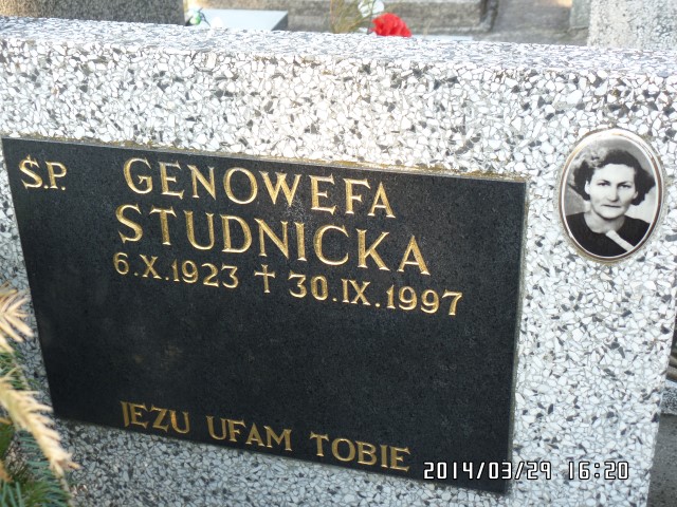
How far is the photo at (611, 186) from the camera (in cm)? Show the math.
Edge pixels: (611, 128), (611, 260)
Physical size ~ 12.7 cm
Size in the image = 260 - 128 = 132 px
Focal length ~ 1020 px
Distance from the camera = focal length * physical size / size in the image = 1020 * 12.7 / 132 = 98.1 cm
